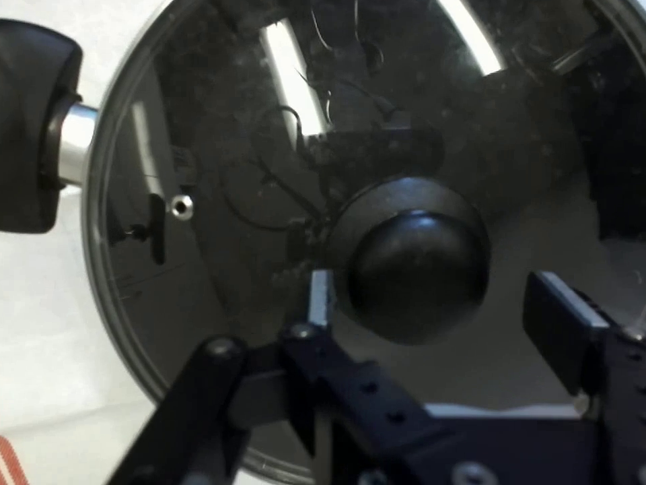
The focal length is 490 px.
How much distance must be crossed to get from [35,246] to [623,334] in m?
0.328

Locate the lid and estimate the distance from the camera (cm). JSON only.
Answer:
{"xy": [210, 282], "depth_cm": 20.0}

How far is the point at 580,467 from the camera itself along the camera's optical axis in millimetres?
83

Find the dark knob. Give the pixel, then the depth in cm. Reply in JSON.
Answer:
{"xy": [418, 249], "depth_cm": 15.6}

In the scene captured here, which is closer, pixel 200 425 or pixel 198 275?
pixel 200 425

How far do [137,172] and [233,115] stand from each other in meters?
0.043

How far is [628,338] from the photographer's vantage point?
0.388 feet

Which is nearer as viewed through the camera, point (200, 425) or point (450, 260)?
point (200, 425)

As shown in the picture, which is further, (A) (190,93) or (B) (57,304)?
(B) (57,304)

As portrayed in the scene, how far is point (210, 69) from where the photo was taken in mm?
178

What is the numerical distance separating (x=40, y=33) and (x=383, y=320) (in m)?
0.166

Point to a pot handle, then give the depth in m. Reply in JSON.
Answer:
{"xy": [34, 128], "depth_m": 0.197}

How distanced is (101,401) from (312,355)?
0.991 feet

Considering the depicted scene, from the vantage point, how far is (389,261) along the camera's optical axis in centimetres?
15.7

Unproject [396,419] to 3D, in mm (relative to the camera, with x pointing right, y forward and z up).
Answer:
(13, 86, -31)

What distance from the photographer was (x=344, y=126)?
0.181 meters

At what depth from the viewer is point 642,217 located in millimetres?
199

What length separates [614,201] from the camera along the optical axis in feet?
0.648

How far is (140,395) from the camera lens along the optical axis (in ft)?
1.168

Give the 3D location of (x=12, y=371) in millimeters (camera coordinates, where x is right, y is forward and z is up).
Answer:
(-214, 348, -89)
